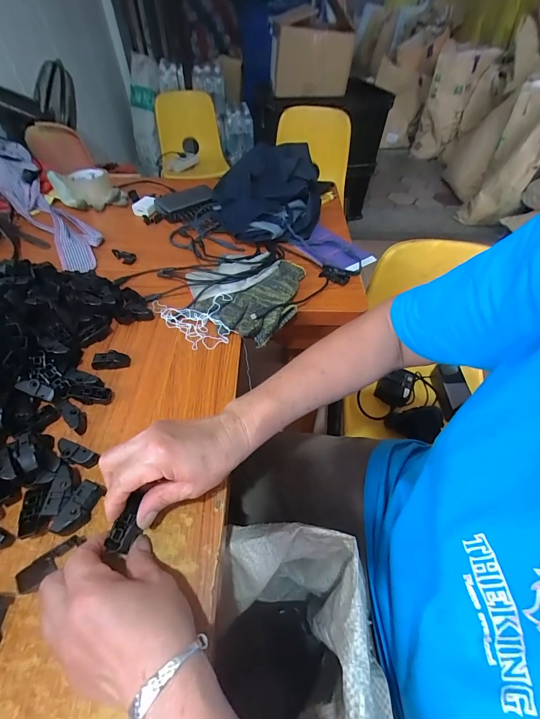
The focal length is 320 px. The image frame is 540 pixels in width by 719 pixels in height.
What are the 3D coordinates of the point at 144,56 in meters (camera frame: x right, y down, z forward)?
(-0.712, -1.722, 1.844)

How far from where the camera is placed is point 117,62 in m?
1.880

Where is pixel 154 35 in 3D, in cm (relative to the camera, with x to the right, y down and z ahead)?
(-62.9, -176.3, 176.5)

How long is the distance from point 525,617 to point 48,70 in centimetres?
175.9

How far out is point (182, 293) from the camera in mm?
525

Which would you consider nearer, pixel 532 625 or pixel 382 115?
pixel 532 625

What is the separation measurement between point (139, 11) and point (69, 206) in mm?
1929

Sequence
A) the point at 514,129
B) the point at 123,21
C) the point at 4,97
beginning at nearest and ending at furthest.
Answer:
1. the point at 4,97
2. the point at 123,21
3. the point at 514,129

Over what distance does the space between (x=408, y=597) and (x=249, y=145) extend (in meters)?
2.859

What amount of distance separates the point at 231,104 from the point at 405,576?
2.845m

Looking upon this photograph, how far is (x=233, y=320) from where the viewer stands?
470 millimetres

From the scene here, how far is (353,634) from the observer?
0.276 meters

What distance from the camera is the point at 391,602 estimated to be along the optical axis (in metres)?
0.298

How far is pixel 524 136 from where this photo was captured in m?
1.921

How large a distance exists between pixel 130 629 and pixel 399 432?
0.610 m

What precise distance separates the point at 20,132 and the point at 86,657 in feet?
5.287

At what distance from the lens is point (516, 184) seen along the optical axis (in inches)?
74.98

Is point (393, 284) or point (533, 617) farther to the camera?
point (393, 284)

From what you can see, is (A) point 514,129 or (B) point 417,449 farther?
(A) point 514,129

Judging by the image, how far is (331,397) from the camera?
0.346 m

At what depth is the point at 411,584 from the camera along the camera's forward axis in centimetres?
27.5

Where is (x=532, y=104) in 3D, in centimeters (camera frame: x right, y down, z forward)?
(158.7, -153.9, 196.1)

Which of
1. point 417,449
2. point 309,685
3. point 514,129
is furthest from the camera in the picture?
point 514,129
